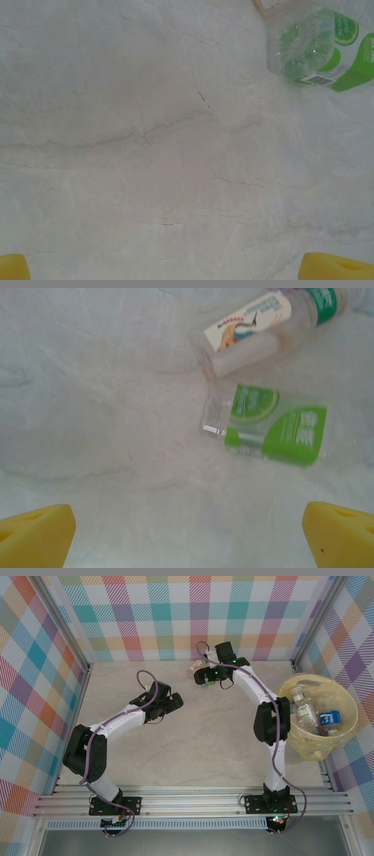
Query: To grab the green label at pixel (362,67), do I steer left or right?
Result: right
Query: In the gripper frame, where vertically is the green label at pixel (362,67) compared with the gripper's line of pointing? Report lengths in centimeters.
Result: 4.5cm up
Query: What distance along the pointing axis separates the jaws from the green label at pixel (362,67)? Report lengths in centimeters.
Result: around 20.0cm
